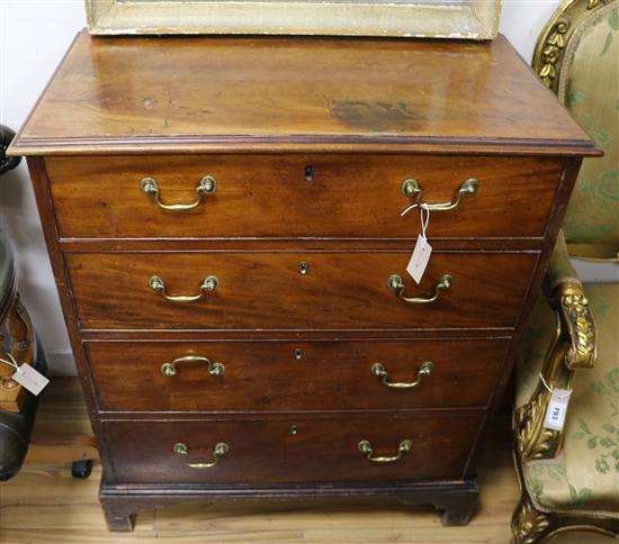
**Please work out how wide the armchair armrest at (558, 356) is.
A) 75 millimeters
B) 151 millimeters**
A

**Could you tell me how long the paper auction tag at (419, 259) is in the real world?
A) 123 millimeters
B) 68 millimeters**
B

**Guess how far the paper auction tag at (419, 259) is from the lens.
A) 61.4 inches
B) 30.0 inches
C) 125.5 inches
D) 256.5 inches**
A

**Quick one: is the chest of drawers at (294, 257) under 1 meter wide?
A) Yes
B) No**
A

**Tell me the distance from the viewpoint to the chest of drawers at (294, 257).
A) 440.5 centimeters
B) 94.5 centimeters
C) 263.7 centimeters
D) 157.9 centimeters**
D

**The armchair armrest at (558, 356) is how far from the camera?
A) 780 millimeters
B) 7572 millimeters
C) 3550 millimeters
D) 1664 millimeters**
D

